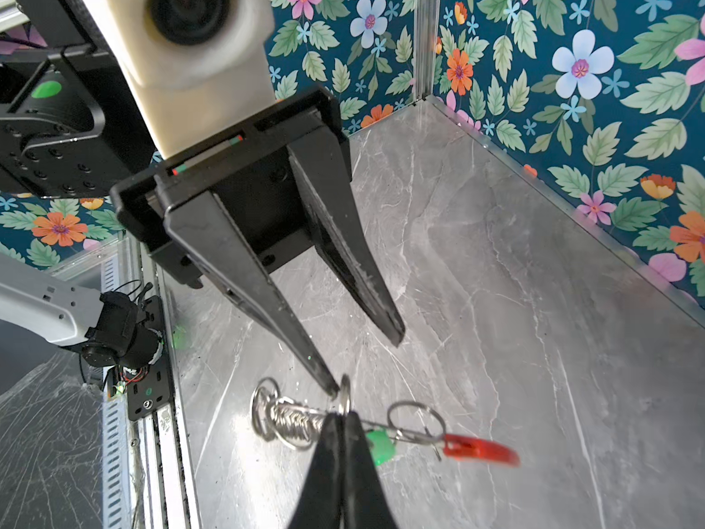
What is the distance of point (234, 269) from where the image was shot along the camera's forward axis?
10.9 centimetres

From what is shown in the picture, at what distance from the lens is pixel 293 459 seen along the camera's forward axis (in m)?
0.426

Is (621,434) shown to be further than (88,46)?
Yes

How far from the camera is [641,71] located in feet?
1.307

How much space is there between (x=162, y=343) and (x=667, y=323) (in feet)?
2.528

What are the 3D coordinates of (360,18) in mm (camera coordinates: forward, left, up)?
(620, -14, 479)

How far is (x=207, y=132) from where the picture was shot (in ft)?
0.414

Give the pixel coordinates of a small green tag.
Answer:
(381,447)

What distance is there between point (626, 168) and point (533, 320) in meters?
0.252

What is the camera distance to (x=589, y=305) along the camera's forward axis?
1.538ft

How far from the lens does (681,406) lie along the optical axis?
397 mm

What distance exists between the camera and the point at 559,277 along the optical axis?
0.495 meters

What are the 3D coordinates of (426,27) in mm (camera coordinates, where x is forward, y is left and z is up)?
(675, -163, 497)

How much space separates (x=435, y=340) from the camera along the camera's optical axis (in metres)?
0.476

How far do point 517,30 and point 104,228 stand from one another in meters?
0.898

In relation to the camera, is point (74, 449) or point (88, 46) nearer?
point (88, 46)

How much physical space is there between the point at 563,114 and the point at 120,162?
24.28 inches

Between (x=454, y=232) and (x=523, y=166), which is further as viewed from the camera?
(x=523, y=166)
